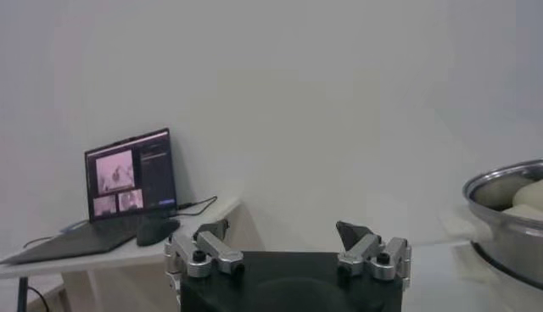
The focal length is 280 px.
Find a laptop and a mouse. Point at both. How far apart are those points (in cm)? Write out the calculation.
Laptop: at (131, 186), depth ~ 89.7 cm
Mouse: at (155, 230), depth ~ 59.2 cm
Offset in the image plane ~ 21.7 cm
Depth offset = 89.7 - 59.2 = 30.5 cm
Distance = sqrt(offset in the image plane**2 + depth offset**2) = sqrt(21.7**2 + 30.5**2) = 37.4 cm
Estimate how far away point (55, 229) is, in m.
1.095
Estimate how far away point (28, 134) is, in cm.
107.8
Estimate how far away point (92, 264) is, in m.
0.566
